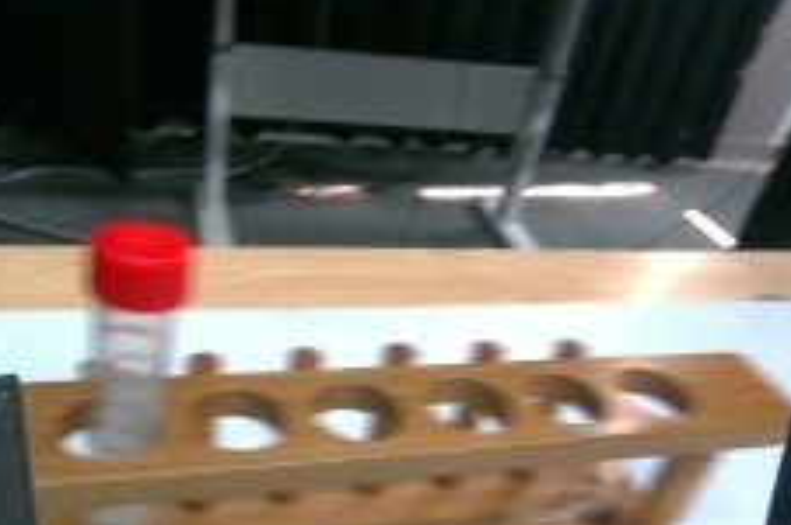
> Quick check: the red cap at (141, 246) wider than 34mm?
no
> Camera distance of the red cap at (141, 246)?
roughly 0.148m
